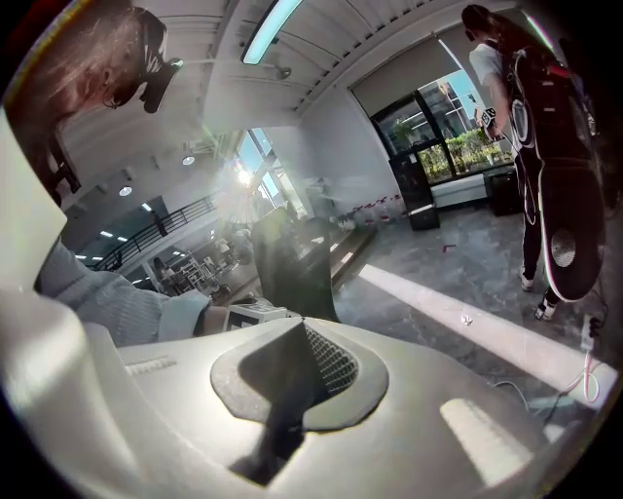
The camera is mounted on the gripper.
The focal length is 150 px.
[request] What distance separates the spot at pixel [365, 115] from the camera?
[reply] Roughly 1963 mm from the viewpoint.
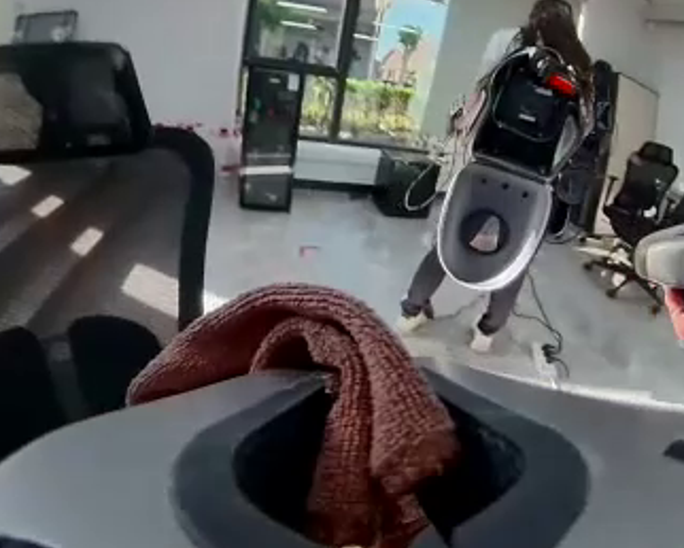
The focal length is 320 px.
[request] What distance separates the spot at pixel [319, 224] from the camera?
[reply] Roughly 2349 mm from the viewpoint.
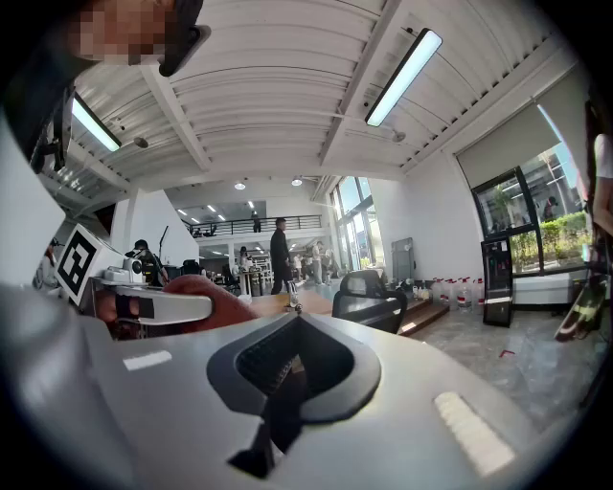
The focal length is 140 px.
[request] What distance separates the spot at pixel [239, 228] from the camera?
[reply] Roughly 6690 mm from the viewpoint.
